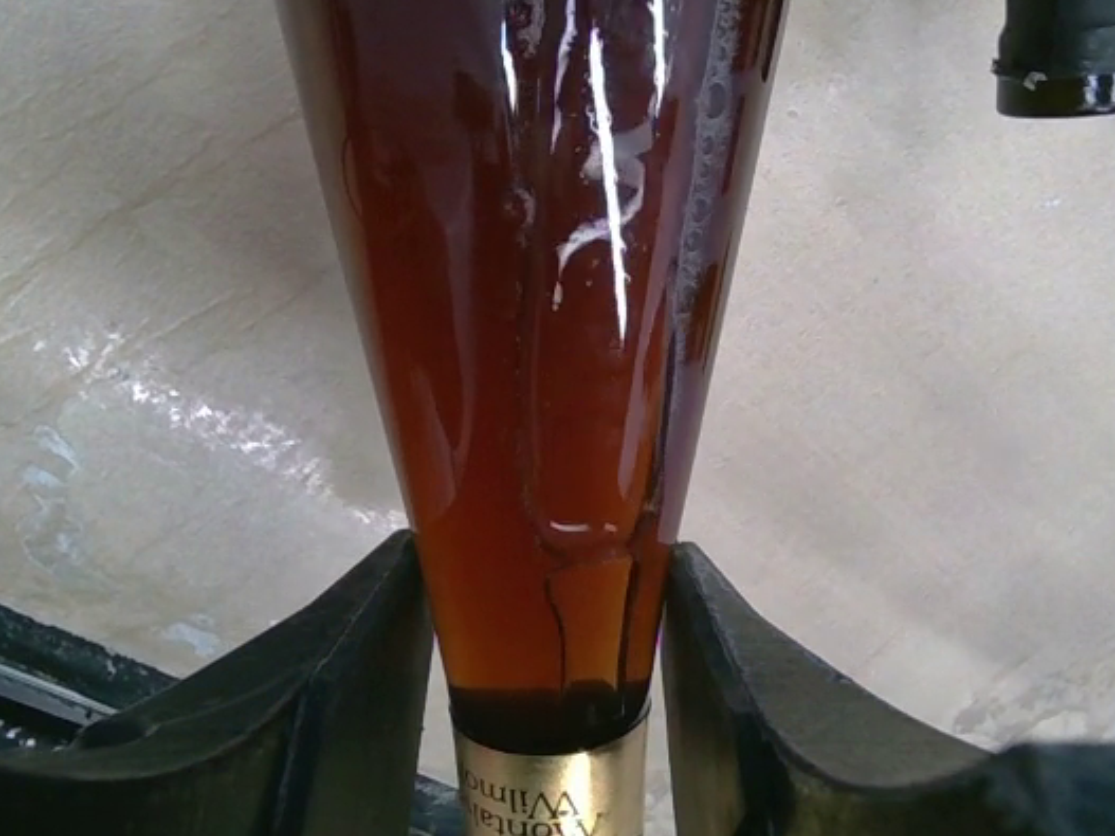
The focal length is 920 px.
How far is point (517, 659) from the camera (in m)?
0.12
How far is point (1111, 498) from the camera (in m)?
0.32
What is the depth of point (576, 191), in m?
0.10
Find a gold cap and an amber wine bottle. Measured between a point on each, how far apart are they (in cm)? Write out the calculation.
Gold cap: pixel (555, 807), depth ≈ 12.9 cm
Amber wine bottle: pixel (529, 30), depth ≈ 9.4 cm
Offset across the image ≈ 9.6 cm
Depth offset = 12.9 - 9.4 = 3.5 cm
Straight-line distance = √(offset across the image² + depth offset²) = √(9.6² + 3.5²) = 10.2 cm
